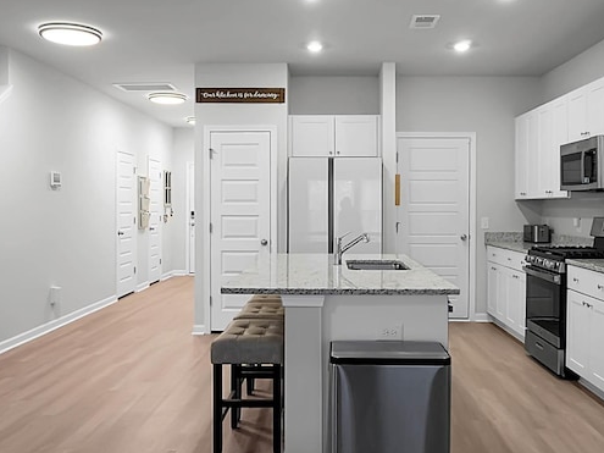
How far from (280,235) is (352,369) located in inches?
133

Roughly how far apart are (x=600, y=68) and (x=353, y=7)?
2.40 metres

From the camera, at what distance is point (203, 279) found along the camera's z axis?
5572 mm

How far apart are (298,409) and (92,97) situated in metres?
5.42

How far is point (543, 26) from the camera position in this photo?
4318mm

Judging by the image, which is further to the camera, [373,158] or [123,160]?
[123,160]

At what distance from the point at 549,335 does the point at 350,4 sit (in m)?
2.88

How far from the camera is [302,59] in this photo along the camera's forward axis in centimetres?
537

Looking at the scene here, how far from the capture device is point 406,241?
6.04m

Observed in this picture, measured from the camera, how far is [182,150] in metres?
10.1

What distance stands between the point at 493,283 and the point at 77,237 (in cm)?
462

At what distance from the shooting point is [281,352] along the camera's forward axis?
8.69 feet

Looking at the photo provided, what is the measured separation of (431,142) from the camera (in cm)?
604

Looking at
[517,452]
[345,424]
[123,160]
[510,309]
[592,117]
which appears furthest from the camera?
[123,160]

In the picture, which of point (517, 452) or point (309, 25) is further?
point (309, 25)

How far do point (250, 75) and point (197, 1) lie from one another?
5.42 ft

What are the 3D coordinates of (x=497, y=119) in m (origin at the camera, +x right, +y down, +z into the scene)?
(2.18, -1.20, 6.00)

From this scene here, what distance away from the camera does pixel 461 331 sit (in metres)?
5.58

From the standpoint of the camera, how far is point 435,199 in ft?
19.8

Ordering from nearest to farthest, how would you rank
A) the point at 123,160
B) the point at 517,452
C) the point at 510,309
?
the point at 517,452
the point at 510,309
the point at 123,160

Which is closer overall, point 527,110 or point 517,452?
point 517,452

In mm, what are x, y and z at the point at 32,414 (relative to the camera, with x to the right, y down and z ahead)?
(-1648, 1148, 3402)

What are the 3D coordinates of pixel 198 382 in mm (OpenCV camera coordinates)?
(-750, 1131, 3992)
